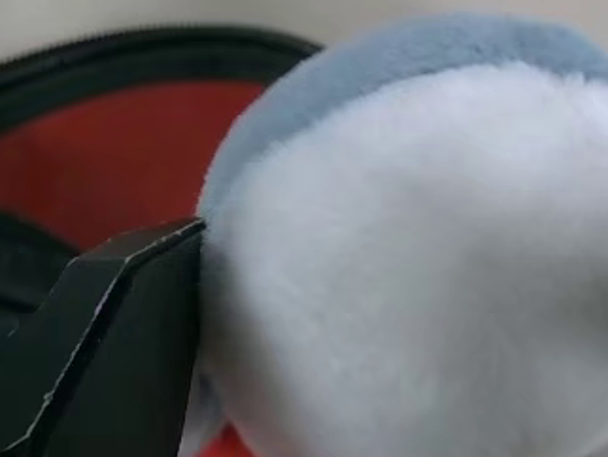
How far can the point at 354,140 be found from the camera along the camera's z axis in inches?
3.31

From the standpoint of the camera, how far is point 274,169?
0.087 m

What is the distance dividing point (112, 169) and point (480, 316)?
4.33 inches

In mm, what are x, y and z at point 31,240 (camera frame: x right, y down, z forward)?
(-47, 2, 135)

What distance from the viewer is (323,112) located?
8.6 centimetres

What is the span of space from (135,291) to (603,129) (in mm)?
56

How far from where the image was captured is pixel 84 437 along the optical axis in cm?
6.6

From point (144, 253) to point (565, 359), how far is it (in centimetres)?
5.1

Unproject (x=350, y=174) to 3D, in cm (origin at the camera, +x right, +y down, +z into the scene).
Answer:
(0.5, -0.6, 8.5)

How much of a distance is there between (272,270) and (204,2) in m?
0.138

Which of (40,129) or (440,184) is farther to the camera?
(40,129)

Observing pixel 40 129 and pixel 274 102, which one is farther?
pixel 40 129

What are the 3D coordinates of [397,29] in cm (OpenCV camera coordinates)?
(1.1, -2.4, 8.9)

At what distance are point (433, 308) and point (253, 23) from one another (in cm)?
13.7

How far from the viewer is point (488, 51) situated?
8.5 centimetres

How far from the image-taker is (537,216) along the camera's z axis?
0.085 meters

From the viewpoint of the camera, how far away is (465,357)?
89 millimetres

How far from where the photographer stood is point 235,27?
18.9cm

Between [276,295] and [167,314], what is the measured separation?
0.041 ft

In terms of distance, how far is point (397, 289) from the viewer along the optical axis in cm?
8.7
